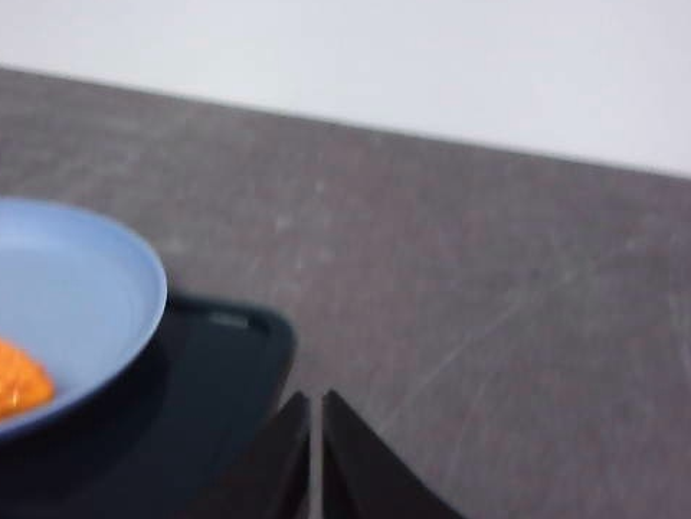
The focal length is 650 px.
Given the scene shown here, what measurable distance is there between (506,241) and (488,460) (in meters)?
0.241

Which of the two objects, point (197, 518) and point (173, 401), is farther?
point (173, 401)

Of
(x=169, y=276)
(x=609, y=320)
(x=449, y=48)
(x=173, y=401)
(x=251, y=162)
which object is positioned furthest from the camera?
(x=449, y=48)

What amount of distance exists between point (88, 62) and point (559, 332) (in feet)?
1.948

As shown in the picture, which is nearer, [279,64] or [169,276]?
[169,276]

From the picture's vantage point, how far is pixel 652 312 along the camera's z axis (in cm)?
44.8

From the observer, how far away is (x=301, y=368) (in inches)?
13.50

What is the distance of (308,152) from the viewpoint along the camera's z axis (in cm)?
63.2

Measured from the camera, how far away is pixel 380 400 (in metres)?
0.330

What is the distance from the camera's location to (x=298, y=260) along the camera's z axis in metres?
0.442

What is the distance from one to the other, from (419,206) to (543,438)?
264mm

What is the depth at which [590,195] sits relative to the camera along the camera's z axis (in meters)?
0.631

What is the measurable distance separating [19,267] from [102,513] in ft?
0.598

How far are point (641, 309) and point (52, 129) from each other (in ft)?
1.688

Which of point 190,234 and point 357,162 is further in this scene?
point 357,162

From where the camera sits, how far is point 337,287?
41.9 centimetres

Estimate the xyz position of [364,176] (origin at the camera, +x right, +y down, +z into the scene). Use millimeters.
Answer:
(18, -76, 594)

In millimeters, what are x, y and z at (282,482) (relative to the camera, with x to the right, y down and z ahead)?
(-8, 30, 86)

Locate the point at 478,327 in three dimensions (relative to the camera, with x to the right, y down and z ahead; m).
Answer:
(0.081, 0.042, 0.401)

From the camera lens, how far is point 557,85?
68.5 cm

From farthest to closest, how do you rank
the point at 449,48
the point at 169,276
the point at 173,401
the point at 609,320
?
the point at 449,48 > the point at 609,320 > the point at 169,276 > the point at 173,401

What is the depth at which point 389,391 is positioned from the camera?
0.337m

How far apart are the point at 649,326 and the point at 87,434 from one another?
0.346 m
